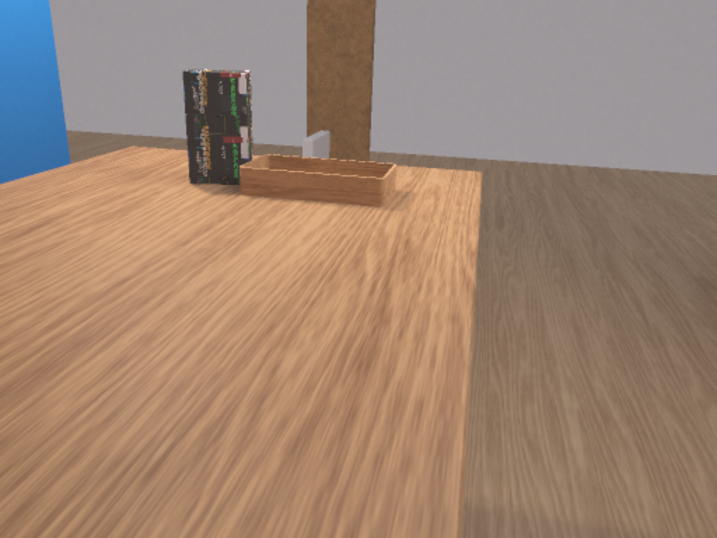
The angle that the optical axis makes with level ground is 21 deg.
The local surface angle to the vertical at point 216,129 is 0 deg.
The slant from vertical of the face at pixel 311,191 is 0 deg.
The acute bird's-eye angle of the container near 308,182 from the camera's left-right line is 12 deg.
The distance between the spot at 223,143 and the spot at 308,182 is 0.14 m.
